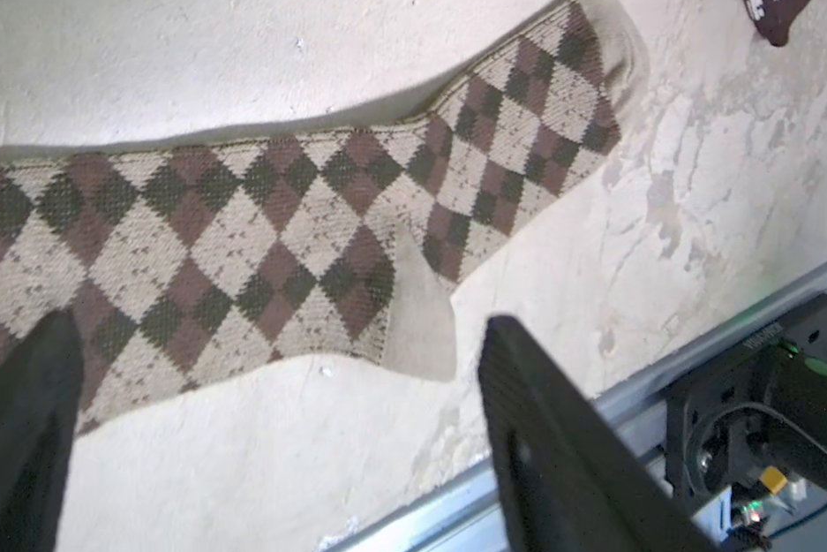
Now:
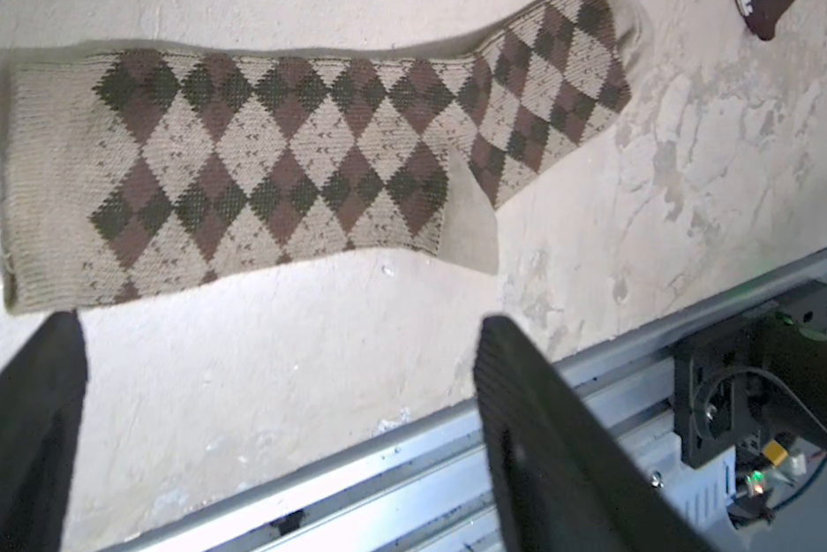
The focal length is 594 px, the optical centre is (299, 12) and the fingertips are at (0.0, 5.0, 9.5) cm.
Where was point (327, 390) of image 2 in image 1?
[253, 518]
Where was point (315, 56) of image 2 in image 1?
[222, 141]
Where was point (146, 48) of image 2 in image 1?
out of view
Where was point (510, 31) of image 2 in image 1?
[475, 76]
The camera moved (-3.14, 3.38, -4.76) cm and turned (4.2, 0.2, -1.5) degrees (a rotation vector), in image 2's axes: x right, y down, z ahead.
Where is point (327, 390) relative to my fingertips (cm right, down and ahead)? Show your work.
In image 1: (253, 518)
Lens distortion: small
Corrected for the turn = (253, 518) rotated by (-4.2, -0.2, 1.5) degrees = (233, 597)
Shift in y = 597 - 390 = 207 px
Pixels from centre = 597 - 12 = 585 px
Depth = (focal length * move down - pixels from centre * move ahead) / shift = (594 * 3.38 - 585 * (-4.76)) / 207 = (2007.72 - (-2784.6)) / 207 = 4792.32 / 207 = 23.2 cm
Right of the camera: about 1.1 cm
Down from the camera: about 13.9 cm
Offset = (right, down, depth) - fingertips = (1.1, 13.9, 23.2) - (0.0, 5.0, 9.5) = (1.1, 8.9, 13.7) cm
Between the fingers? no
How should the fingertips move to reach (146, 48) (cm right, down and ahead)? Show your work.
In image 1: out of view, so can't triangulate
Depth by eye: about 19.9 cm
Right of the camera = (x - centre x) * depth / focal length = (146 - 299) * 19.9 / 594 = -5.1 cm
Down from the camera = (y - centre y) * depth / focal length = (48 - 12) * 19.9 / 594 = 1.2 cm
Offset = (right, down, depth) - fingertips = (-5.1, 1.2, 19.9) - (0.0, 5.0, 9.5) = (-5.1, -3.8, 10.4) cm
Between the fingers? no
